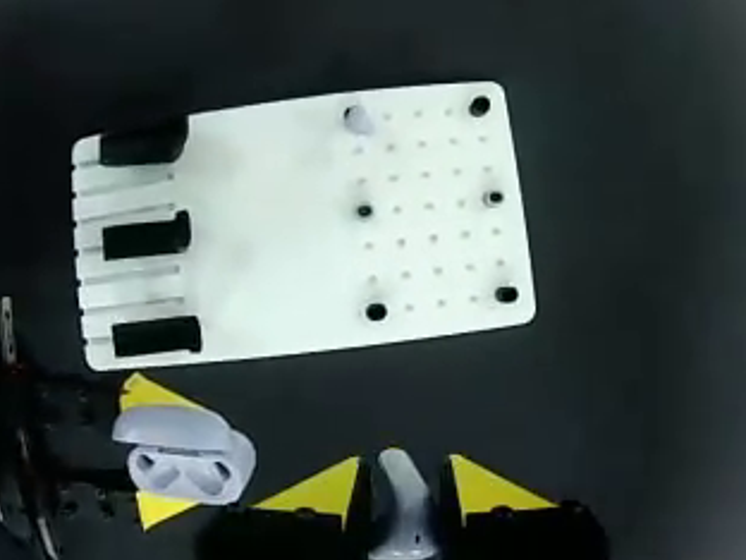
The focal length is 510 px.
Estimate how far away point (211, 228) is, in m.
0.292
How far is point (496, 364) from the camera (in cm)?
31.6
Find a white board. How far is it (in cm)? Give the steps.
Position in the image: (285, 274)
Edge pixels: (285, 102), (312, 350)
Span in the image = √((312 - 285)² + (350 - 102)²) = 249 px
Actual span ≈ 15.5 cm
Depth = focal length × actual span / span in the image = 510 × 15.5 / 249 = 31.7 cm
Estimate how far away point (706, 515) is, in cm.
33.6
